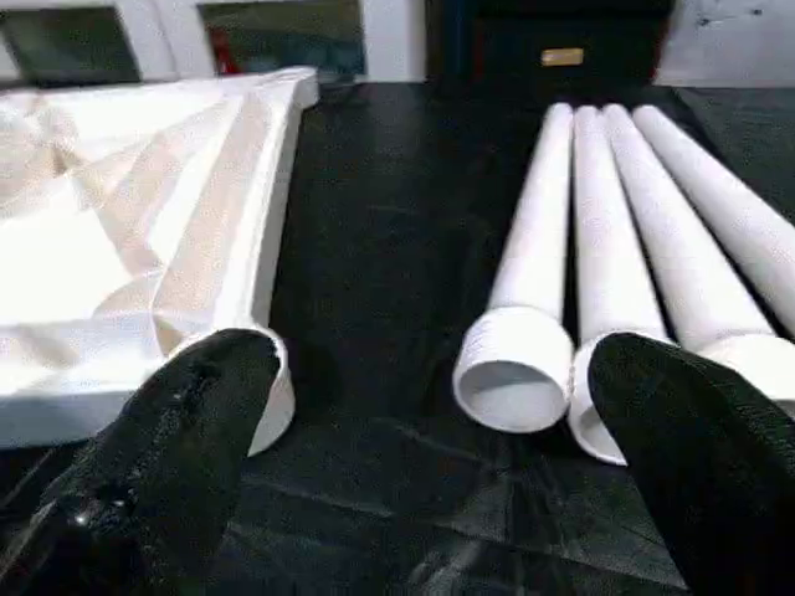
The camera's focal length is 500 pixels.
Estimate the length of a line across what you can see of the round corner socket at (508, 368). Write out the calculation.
True span: about 5.0 cm
Edge pixels: (458, 363), (568, 374)
Span in pixels = sqrt((568 - 458)^2 + (374 - 363)^2) = 111 px
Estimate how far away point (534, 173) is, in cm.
43.4
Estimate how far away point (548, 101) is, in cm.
64.4
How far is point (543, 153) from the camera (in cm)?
46.6
